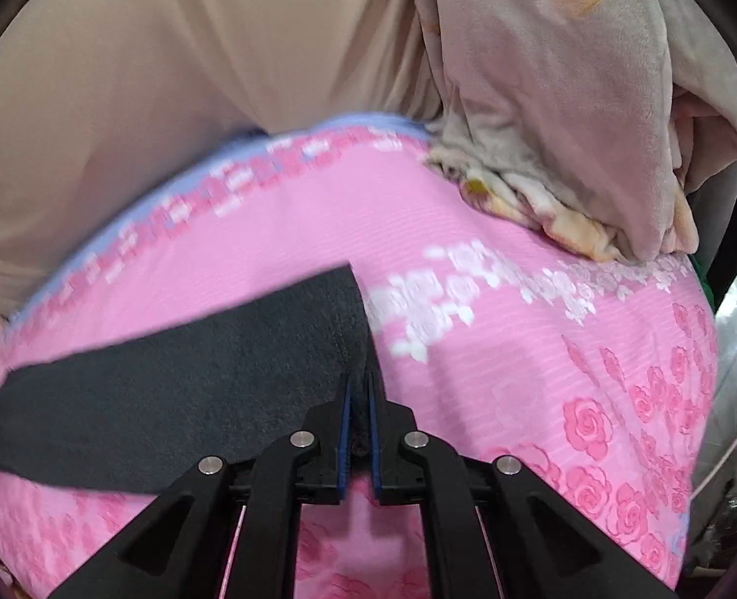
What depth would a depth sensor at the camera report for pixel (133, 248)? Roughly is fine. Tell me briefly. In camera coordinates, pixel (133, 248) has a depth of 13 in.
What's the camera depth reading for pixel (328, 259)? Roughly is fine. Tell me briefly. In this image, the depth of pixel (328, 259) is roughly 9 in.
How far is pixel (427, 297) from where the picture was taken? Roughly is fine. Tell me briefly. Pixel (427, 297) is at a depth of 8 in.
